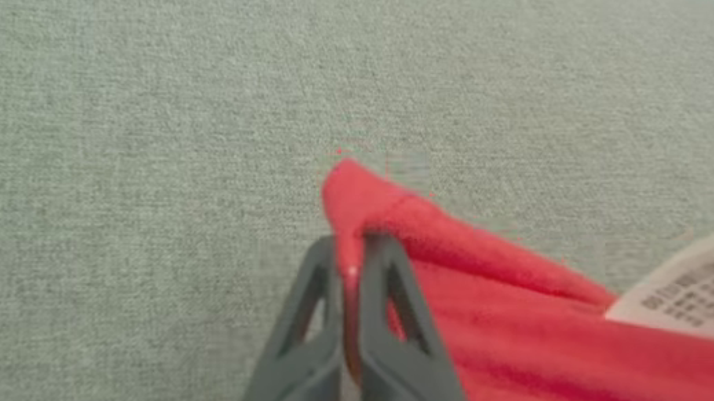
Prompt: Say the depth of point 345,35.
a) 23.0 cm b) 43.3 cm c) 12.2 cm
Response: a)

Prompt: please estimate depth for point 517,120
a) 39.5 cm b) 22.9 cm
Response: b)

Prompt: How far from the camera would you say point 62,139 is?
a) 16.7 cm b) 8.5 cm
Response: a)

Prompt: Tell me the distance from the viewpoint to point 350,124.
a) 34.5 cm b) 59.2 cm c) 20.1 cm
Response: c)

Prompt: Measure point 517,120 to point 345,35, straight line.
a) 10.6 cm b) 6.5 cm c) 2.5 cm d) 4.0 cm
Response: b)

Prompt: Work out how far point 623,39 is from the camera's viewpoint.
a) 19.9 cm b) 29.7 cm
Response: b)

Prompt: What depth would a depth sensor at the camera report for point 465,61?
a) 70.8 cm b) 14.2 cm c) 41.4 cm d) 24.2 cm
Response: d)

Prompt: the depth at point 4,386?
a) 13.0 cm b) 20.3 cm
Response: a)

